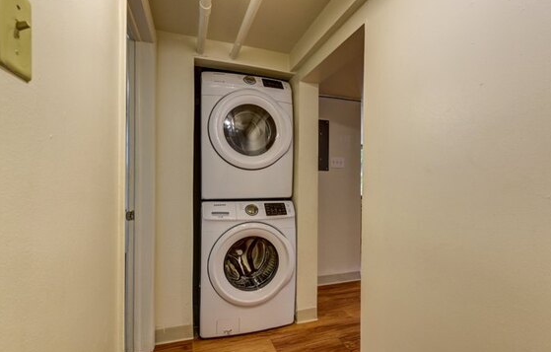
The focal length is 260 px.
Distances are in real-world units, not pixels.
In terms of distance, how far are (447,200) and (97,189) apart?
1.04 meters

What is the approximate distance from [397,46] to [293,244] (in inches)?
56.1

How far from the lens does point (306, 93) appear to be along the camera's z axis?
2045mm

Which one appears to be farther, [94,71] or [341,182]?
[341,182]

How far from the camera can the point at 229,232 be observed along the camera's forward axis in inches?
70.4

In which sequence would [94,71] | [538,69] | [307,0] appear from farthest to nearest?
[307,0] > [94,71] > [538,69]

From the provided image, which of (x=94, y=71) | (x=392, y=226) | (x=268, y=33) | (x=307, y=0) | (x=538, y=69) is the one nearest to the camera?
(x=538, y=69)

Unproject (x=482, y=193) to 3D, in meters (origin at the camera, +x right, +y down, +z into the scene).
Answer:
(0.59, 0.05, 0.70)

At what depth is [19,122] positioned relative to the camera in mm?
401

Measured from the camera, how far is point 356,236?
2.87m

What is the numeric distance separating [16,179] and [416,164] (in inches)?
41.2

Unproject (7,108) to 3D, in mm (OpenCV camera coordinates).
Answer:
(-366, -91, 374)

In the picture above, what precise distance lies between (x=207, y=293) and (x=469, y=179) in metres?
1.65

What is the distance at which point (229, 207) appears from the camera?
1861 mm

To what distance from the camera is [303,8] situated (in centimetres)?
151

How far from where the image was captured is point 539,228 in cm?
57

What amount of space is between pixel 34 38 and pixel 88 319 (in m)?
0.61

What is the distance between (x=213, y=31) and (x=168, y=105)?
582mm

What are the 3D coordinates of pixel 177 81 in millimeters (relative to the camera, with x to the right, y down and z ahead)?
(-662, -644, 1810)

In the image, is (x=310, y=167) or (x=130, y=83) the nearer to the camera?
(x=130, y=83)

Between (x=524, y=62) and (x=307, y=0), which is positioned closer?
(x=524, y=62)

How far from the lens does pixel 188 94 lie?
1.83m

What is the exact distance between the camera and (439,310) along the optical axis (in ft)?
2.68
